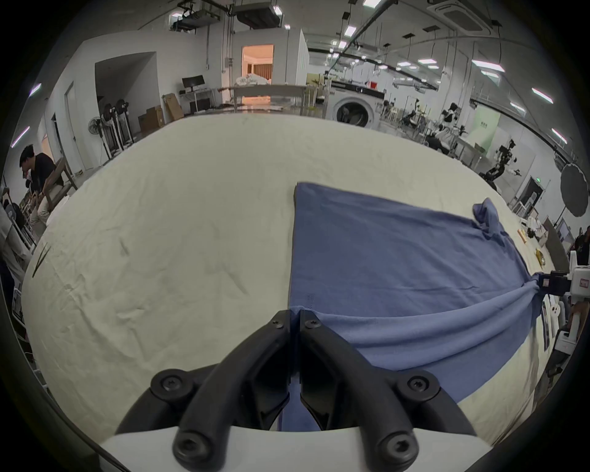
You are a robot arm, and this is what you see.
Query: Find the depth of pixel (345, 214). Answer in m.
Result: 0.229 meters
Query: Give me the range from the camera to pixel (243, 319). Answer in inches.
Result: 5.4 inches
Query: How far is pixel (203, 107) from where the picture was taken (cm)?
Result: 393.3 centimeters
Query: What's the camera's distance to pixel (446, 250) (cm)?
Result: 20.0 centimeters
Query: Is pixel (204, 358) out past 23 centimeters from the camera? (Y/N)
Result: N
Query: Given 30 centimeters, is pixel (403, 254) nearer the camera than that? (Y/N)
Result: Y
